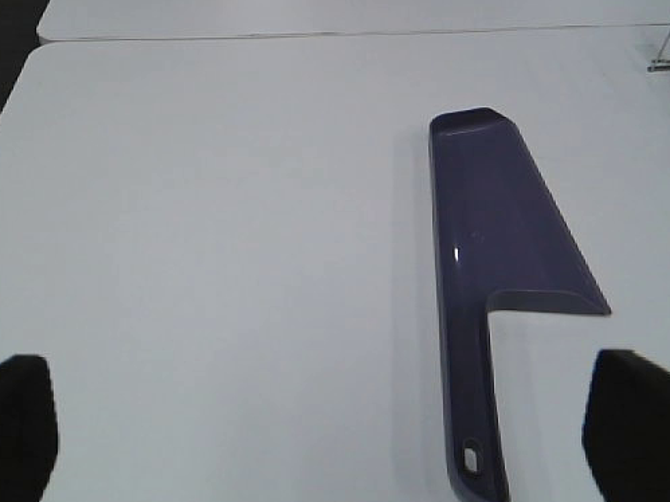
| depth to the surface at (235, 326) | 43.3 centimeters |
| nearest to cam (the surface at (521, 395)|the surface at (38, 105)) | The surface at (521, 395) |
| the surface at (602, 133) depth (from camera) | 56.7 centimeters |
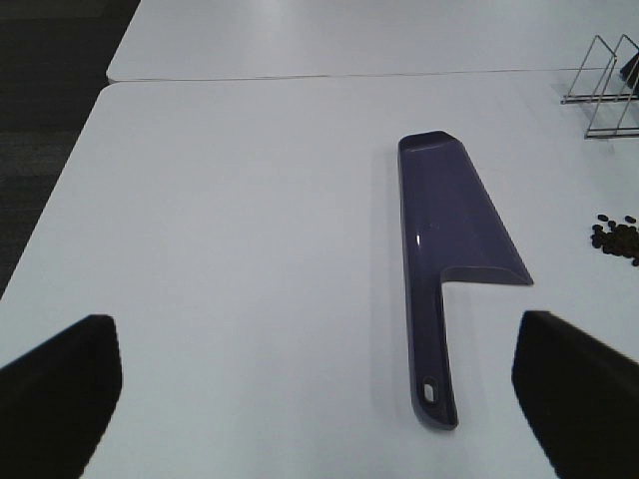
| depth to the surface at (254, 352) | 39.5 centimeters |
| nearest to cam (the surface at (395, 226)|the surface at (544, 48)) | The surface at (395, 226) |
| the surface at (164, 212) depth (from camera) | 49.9 centimeters |
